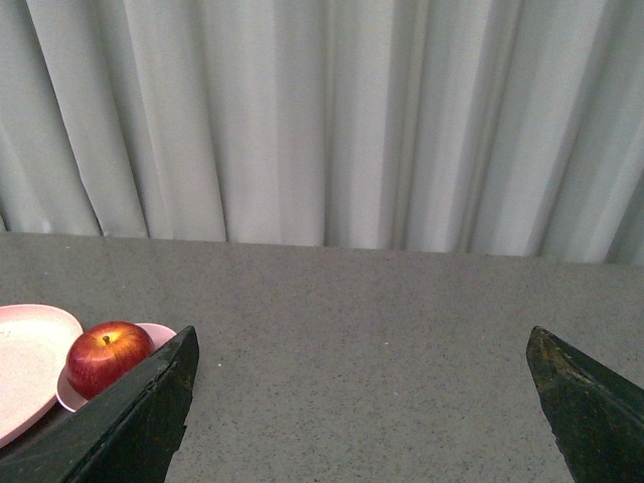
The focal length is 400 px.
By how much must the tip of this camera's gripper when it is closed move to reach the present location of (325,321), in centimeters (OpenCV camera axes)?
(-0.4, 7.9, 44.3)

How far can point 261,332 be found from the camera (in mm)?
523

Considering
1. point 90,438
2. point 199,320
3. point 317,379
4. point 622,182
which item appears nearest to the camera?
point 90,438

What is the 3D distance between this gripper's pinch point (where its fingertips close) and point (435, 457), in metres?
0.342

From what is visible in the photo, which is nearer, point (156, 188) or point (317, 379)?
point (317, 379)

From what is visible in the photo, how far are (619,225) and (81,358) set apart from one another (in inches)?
31.86

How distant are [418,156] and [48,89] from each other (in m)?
0.584

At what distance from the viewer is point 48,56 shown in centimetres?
55.3

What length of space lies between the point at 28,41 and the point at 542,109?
0.747 meters

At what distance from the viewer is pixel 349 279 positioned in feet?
2.070

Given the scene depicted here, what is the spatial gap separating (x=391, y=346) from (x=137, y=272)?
0.419 m

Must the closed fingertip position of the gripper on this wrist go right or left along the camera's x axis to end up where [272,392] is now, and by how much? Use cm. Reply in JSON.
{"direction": "left", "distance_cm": 6.3}

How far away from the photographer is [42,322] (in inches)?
20.51

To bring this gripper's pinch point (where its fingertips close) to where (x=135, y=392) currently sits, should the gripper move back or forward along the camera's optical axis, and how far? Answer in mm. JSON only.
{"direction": "back", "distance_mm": 26}

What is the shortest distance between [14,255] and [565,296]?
0.903m

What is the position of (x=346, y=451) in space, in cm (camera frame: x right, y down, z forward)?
(2.3, 19.6, 38.1)

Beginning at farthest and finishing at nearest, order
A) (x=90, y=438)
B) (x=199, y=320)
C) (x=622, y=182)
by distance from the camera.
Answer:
1. (x=622, y=182)
2. (x=199, y=320)
3. (x=90, y=438)

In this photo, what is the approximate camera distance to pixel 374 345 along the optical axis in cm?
50.3

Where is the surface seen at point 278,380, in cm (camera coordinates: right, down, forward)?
(-5.1, 15.3, 45.6)

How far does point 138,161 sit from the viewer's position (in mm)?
666

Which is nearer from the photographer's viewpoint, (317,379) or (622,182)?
(317,379)

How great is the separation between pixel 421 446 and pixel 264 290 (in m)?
0.312

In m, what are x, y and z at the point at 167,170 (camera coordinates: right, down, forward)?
(-0.249, -0.122, 0.642)

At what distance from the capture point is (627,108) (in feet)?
1.885

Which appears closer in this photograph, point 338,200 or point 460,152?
point 460,152

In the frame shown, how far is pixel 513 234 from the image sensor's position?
699 millimetres

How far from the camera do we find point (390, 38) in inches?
21.00
